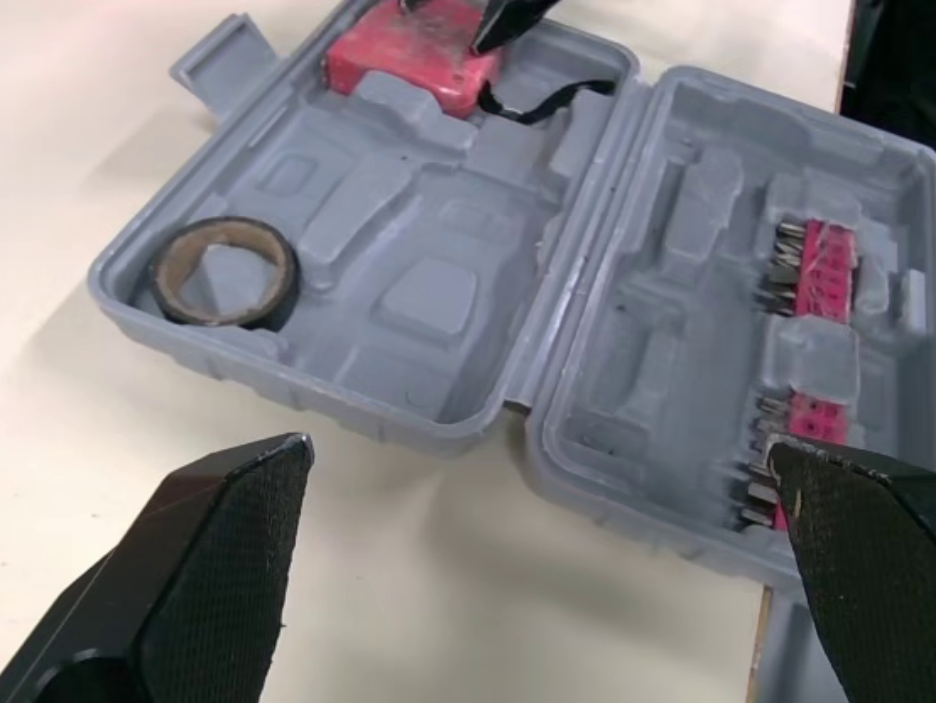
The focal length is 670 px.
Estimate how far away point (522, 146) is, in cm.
25.1
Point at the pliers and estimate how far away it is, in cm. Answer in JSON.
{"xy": [509, 29], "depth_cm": 25.3}
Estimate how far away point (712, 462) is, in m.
0.19
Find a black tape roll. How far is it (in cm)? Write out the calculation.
Pixel: (176, 261)
Edge pixels: (151, 267), (299, 276)
Apparent size = √((299 − 151)² + (276 − 267)²) = 148 px
Real size ≈ 4.4 cm
Distance from the camera = focal length × real size / apparent size = 670 × 4.4 / 148 = 19.9 cm
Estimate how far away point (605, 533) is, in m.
0.18
